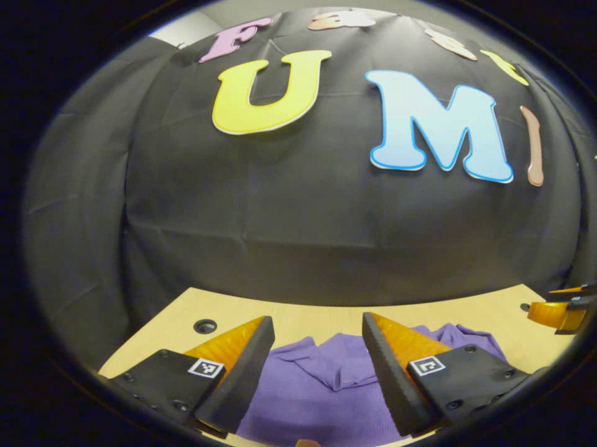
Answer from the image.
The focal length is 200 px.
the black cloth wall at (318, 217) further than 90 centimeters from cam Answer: no
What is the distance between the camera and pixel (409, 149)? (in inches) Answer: 12.4 inches
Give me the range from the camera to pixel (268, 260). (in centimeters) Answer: 42.7 centimeters
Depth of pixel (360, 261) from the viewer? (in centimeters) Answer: 40.0 centimeters
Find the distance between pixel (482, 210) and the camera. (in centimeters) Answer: 32.5 centimeters
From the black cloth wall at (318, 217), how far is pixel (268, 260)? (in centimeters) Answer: 15.4 centimeters
